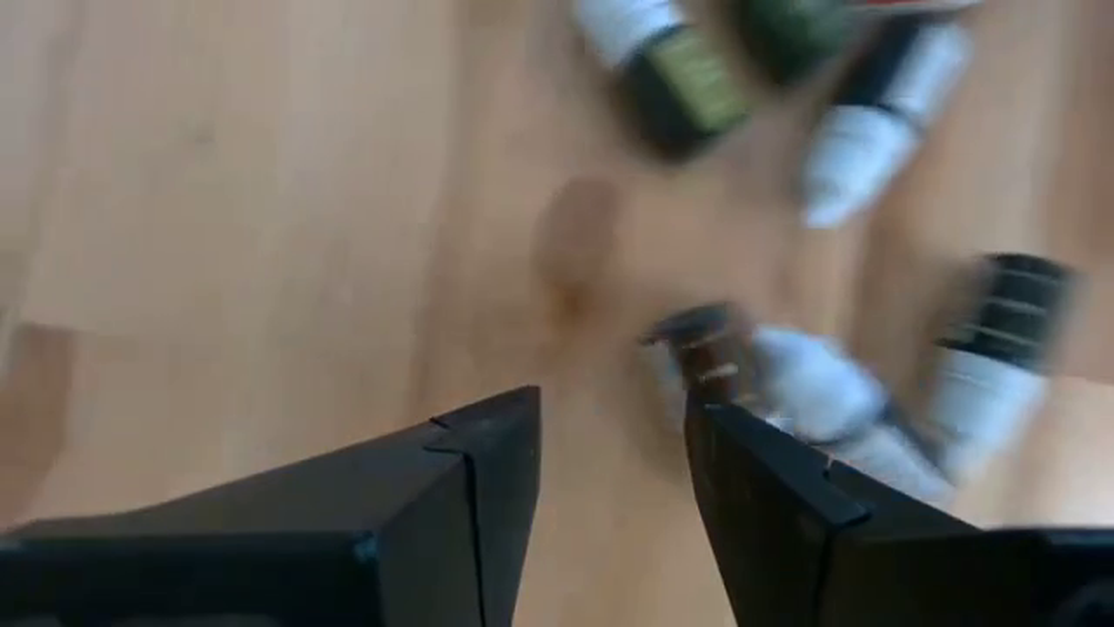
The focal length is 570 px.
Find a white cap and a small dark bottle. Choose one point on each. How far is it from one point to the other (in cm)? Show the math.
White cap: pixel (867, 140), depth ~ 12.0 cm
Small dark bottle: pixel (683, 94), depth ~ 11.5 cm
Gap across the image ~ 4.1 cm
Depth gap = 12.0 - 11.5 = 0.5 cm
Straight-line distance = sqrt(gap across the image**2 + depth gap**2) = sqrt(4.1**2 + 0.5**2) = 4.1 cm
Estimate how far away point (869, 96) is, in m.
0.120
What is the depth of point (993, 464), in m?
0.139
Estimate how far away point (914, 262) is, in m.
0.138
